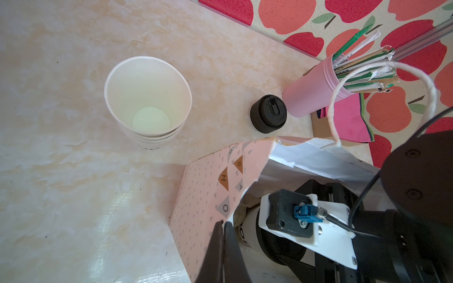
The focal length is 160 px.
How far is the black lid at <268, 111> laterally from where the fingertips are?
right by 11 cm
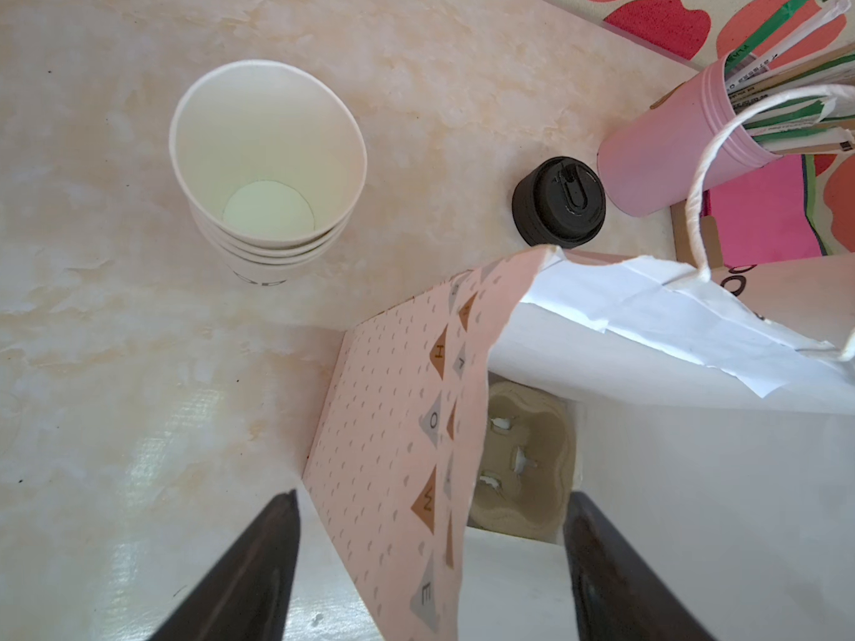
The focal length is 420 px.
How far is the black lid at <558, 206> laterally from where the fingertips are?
right by 12 cm
